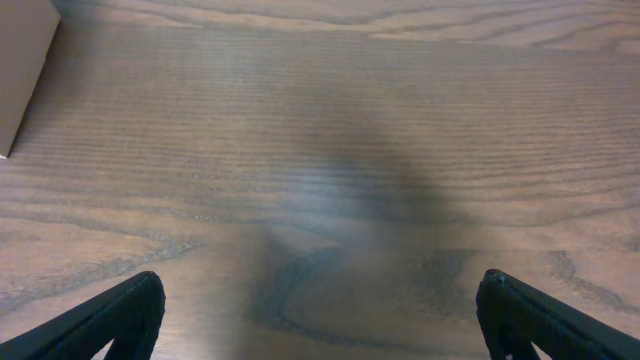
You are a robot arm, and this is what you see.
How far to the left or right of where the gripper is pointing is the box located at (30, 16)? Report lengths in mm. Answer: 197mm to the left
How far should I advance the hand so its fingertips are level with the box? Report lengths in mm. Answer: about 173mm
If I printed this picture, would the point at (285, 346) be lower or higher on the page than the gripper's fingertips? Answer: lower
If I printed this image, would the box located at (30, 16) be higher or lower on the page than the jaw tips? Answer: higher
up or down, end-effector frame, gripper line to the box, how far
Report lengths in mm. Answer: 81mm up
